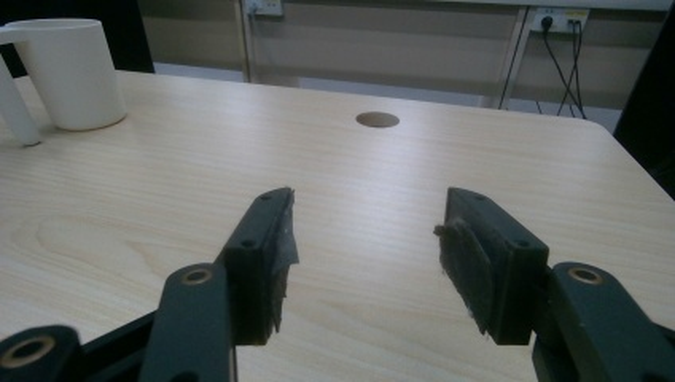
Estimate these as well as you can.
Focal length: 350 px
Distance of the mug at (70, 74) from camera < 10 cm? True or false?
false
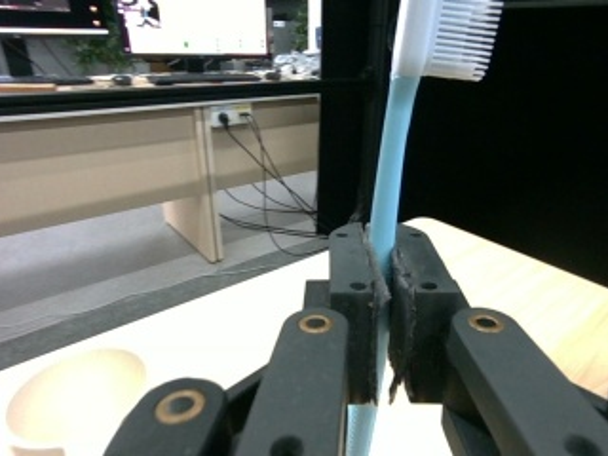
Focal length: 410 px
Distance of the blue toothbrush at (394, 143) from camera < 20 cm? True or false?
true
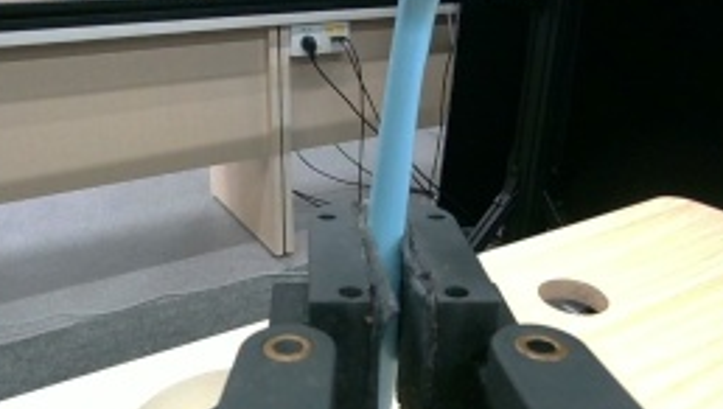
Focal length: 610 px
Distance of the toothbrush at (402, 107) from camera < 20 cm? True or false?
true
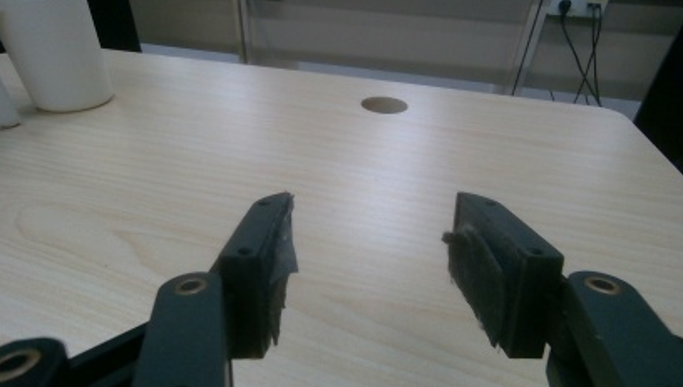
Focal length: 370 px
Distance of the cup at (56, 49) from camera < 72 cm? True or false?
true
